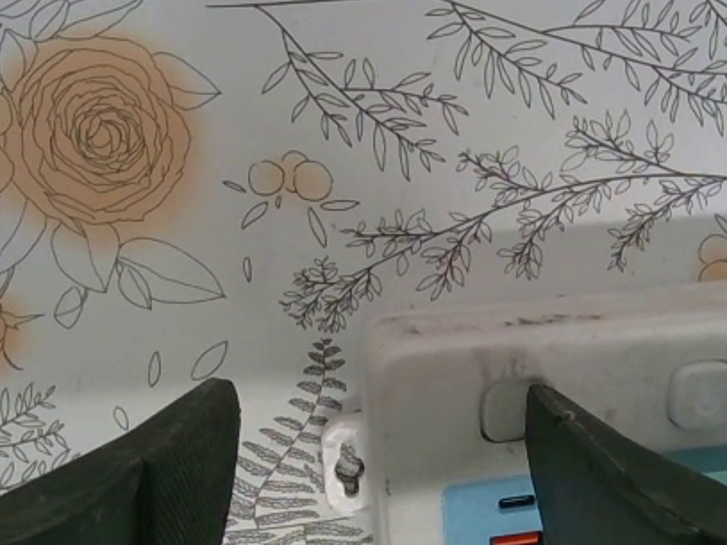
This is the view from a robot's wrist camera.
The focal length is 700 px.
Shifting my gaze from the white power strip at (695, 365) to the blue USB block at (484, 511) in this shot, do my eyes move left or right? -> Left
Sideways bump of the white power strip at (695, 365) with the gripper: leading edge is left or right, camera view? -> Right
